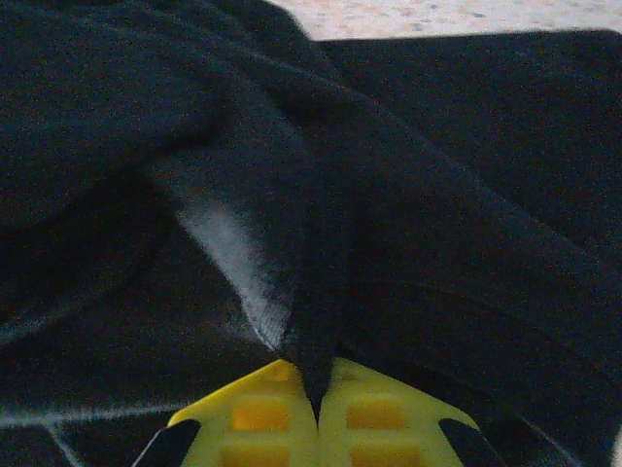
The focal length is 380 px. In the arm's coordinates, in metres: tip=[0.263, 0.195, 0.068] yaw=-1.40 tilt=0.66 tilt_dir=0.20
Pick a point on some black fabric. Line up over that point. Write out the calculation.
Black fabric: pixel (234, 192)
Spot straight below the gripper: (319, 367)
Error right in the picture ≈ -0.025 m
Error up in the picture ≈ 0.052 m
Picture right, in the arm's axes = (cos(yaw), sin(yaw)) = (cos(-1.40), sin(-1.40)) = (0.170, -0.985)
Picture up, in the arm's axes = (-sin(yaw), cos(yaw)) = (0.985, 0.170)
Move = error right × picture right + error up × picture up = -0.025 × (0.170, -0.985) + 0.052 × (0.985, 0.170) = (0.047, 0.033) m
New position = tip + move = (0.263, 0.195) + (0.047, 0.033) = (0.310, 0.228) m
Distance to move = √(0.047² + 0.033²) = 0.057 m
Already lined up (within 0.02 m)? 0.057 ≥ 0.02, so no
